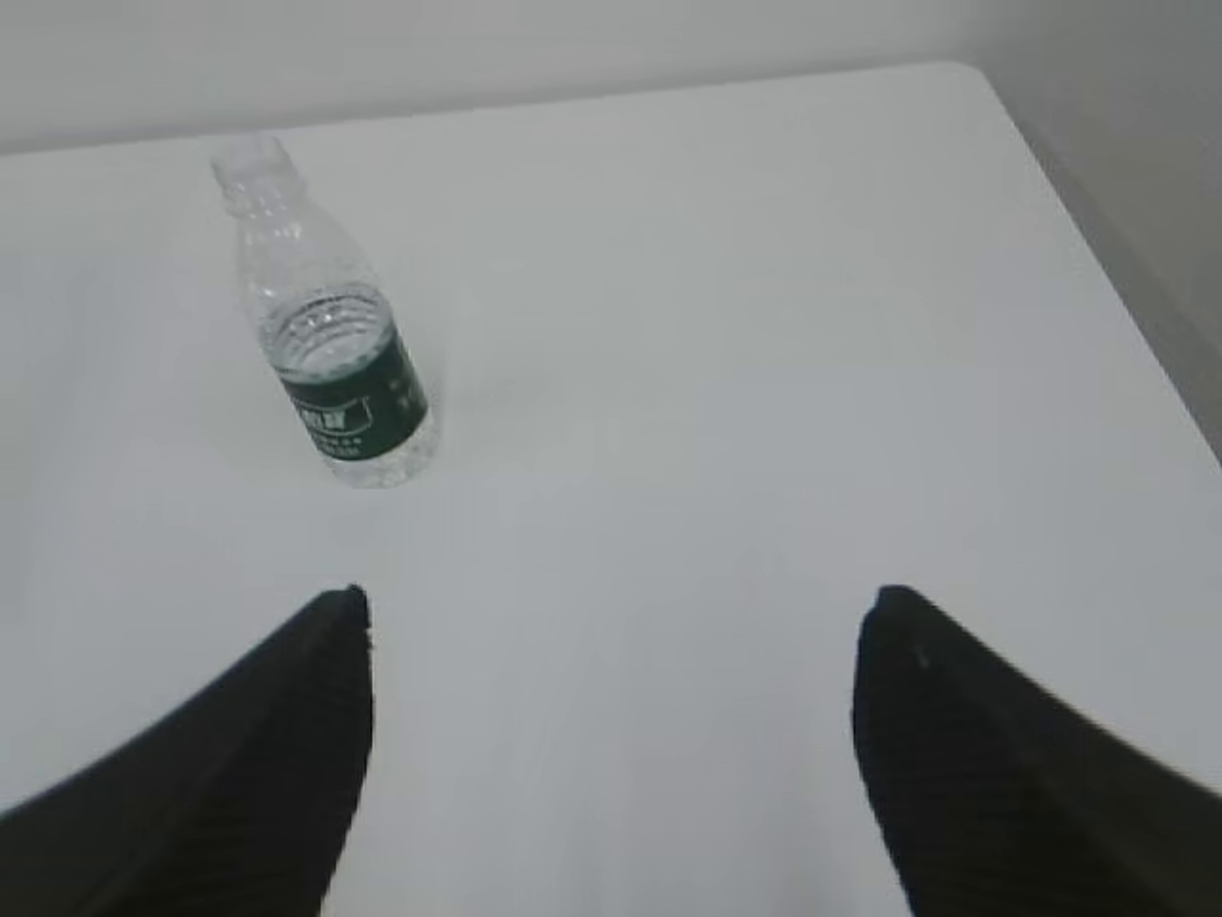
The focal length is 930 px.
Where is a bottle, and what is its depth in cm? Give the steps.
Position in the image: (319, 314)
Edges: (258, 339), (377, 283)
Apparent size = sqrt((377 - 258)^2 + (339 - 283)^2) = 132 px
Real size: about 5.4 cm
Distance from the camera = focal length * real size / apparent size = 930 * 5.4 / 132 = 38.0 cm
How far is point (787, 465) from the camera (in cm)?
45.8
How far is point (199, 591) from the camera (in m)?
0.436
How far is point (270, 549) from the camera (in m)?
0.449
